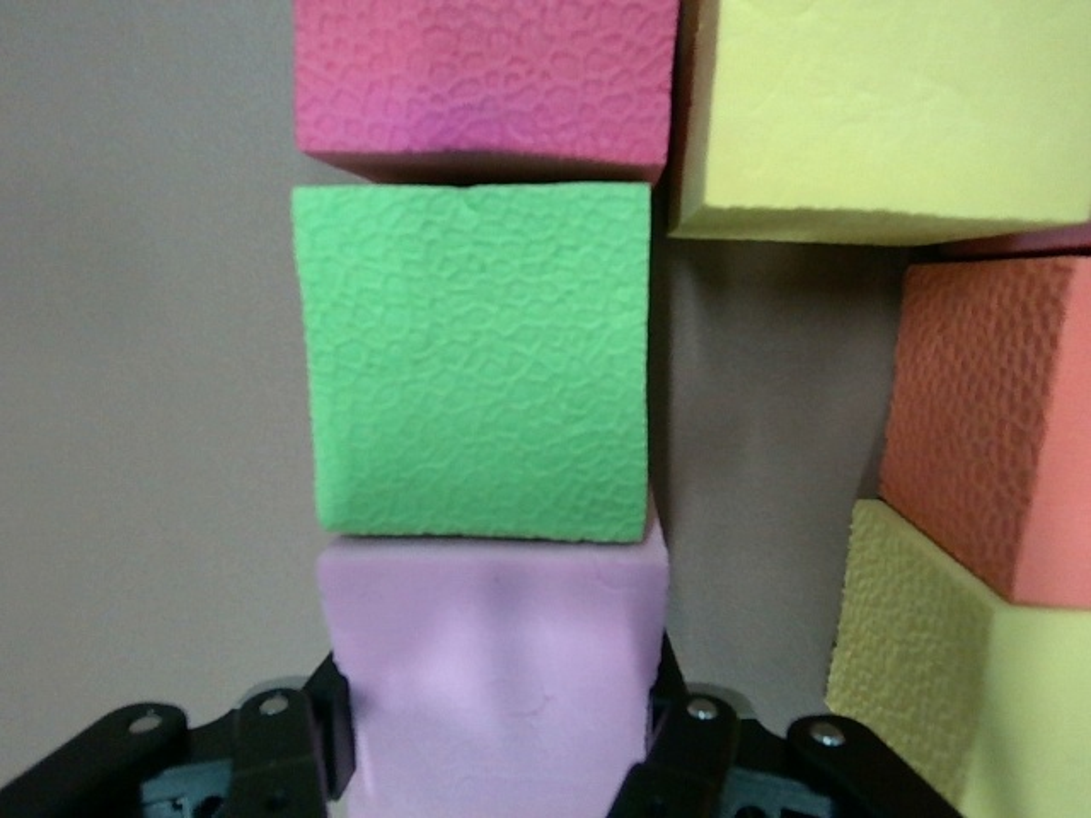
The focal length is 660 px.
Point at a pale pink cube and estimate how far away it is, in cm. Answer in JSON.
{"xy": [493, 656], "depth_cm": 11.8}
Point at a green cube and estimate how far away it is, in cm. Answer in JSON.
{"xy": [476, 362], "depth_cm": 10.7}
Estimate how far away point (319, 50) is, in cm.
10.3
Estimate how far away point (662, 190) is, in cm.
15.5
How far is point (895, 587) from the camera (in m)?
0.147
